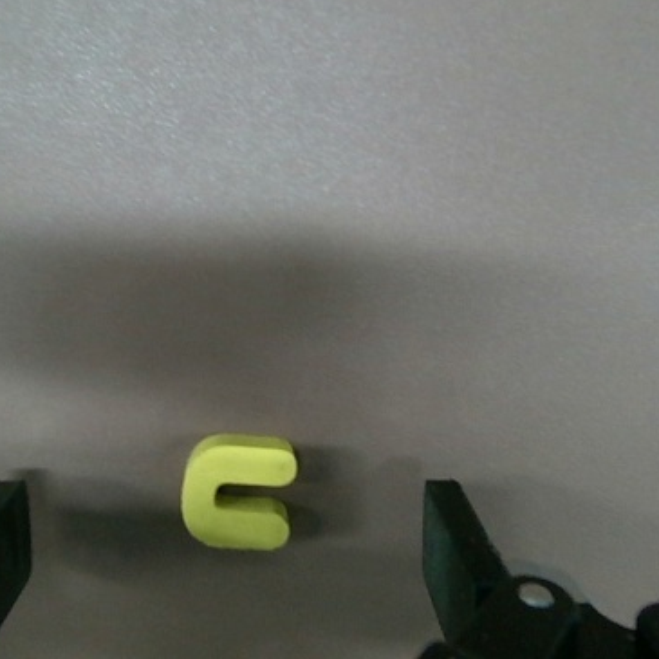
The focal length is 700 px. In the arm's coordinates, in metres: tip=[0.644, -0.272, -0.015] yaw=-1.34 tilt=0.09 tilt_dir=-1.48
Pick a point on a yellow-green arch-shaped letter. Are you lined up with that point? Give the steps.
Yellow-green arch-shaped letter: at (226, 459)
Where the gripper would land: (227, 498)
Error right in the image ≈ 0.000 m
Error up in the image ≈ 0.014 m
Image right, in the arm's axes = (cos(yaw), sin(yaw)) = (cos(-1.34), sin(-1.34)) = (0.229, -0.973)
Image up, in the arm's axes = (-sin(yaw), cos(yaw)) = (0.973, 0.229)
Move = error right · image right + error up · image up = 0.000 · (0.229, -0.973) + 0.014 · (0.973, 0.229) = (0.014, 0.003) m
New position = tip + move = (0.644, -0.272) + (0.014, 0.003) = (0.658, -0.269) m
Length of the move = √(0.014² + 0.003²) = 0.014 m
Lined up (within 0.02 m)? 0.014 < 0.02, so yes
